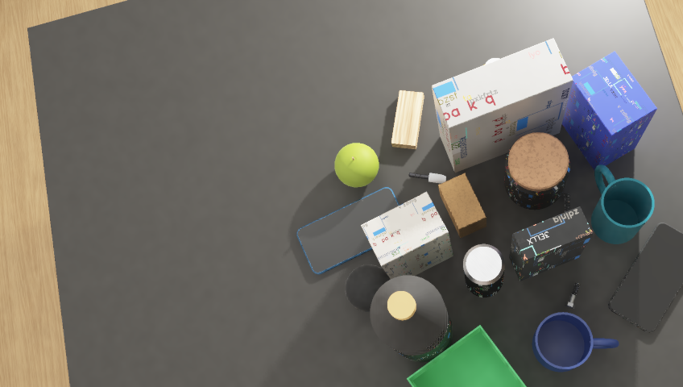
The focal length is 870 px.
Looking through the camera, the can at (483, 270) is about 1104mm away.
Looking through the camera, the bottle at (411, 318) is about 949mm away.
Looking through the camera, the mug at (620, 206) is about 1224mm away.
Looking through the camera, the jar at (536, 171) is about 1145mm away.
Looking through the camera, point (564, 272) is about 1219mm away.
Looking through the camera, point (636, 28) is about 1287mm away.
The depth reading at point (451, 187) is 1208mm.
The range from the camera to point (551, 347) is 1194mm.
